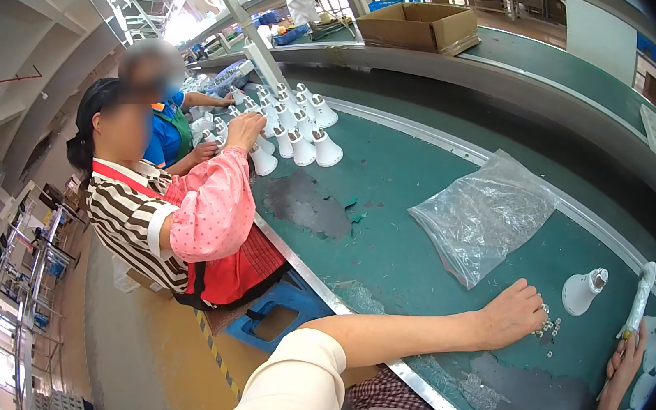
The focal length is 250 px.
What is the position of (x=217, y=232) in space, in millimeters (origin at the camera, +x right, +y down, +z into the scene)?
(-177, 44, 377)

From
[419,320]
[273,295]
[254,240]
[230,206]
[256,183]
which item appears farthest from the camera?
[273,295]

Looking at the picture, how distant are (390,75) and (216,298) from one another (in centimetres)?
88.4

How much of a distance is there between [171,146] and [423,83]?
3.042 feet

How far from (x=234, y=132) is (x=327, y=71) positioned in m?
0.713

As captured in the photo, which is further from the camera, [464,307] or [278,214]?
[278,214]

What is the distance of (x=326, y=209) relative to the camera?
49.7cm

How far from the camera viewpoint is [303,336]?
24.9cm

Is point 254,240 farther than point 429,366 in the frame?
Yes

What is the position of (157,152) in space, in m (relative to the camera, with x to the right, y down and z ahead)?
(-0.650, -0.204, 0.795)

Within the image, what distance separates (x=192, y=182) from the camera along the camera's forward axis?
2.276 feet

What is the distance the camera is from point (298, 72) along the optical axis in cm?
117.5

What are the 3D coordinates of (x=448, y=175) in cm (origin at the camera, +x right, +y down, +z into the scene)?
(23.1, -5.5, 44.3)

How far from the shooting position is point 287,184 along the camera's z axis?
0.587m

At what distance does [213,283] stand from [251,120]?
0.447 metres

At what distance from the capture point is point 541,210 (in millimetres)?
313

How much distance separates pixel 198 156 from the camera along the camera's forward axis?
2.657ft

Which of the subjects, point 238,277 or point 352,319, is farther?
point 238,277

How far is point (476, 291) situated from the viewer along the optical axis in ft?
1.005

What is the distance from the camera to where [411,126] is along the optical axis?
0.547 meters

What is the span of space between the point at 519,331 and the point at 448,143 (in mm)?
395

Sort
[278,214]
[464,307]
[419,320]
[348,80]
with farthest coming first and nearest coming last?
[348,80] → [278,214] → [464,307] → [419,320]

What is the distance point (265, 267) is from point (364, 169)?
383mm
